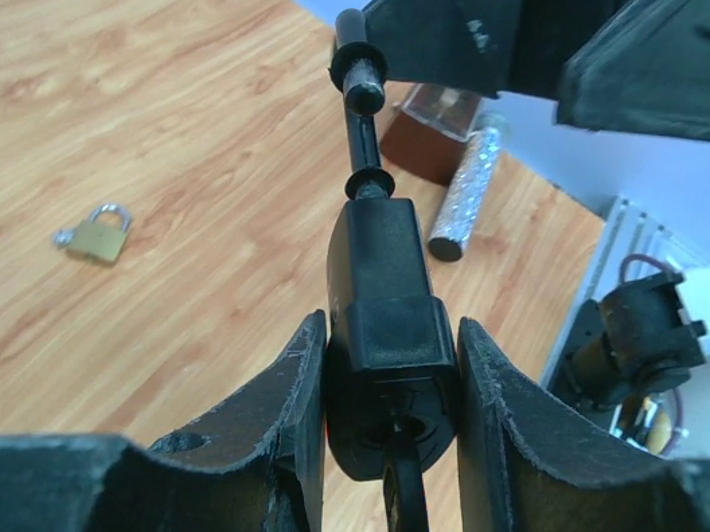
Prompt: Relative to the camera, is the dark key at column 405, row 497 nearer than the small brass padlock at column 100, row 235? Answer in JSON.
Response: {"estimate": true}

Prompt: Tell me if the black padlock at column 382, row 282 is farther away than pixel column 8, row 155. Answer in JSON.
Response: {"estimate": false}

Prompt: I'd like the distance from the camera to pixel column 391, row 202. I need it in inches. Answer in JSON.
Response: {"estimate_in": 5.3}

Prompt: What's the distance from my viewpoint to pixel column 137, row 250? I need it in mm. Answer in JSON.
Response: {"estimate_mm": 504}

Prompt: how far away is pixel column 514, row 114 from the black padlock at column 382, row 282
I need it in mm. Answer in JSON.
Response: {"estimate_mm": 717}

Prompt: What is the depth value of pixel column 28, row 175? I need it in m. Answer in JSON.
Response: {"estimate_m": 0.512}

